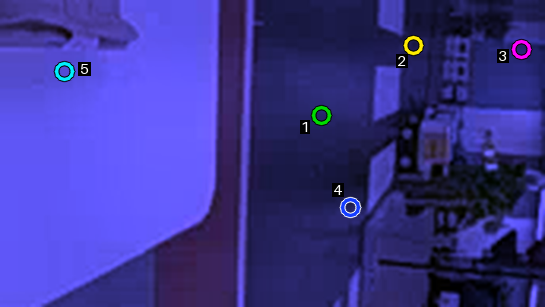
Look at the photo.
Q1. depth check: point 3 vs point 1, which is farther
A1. point 3

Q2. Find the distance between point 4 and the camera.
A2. 5.93 meters

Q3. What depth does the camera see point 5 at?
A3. 0.46 meters

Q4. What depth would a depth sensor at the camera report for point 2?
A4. 9.54 meters

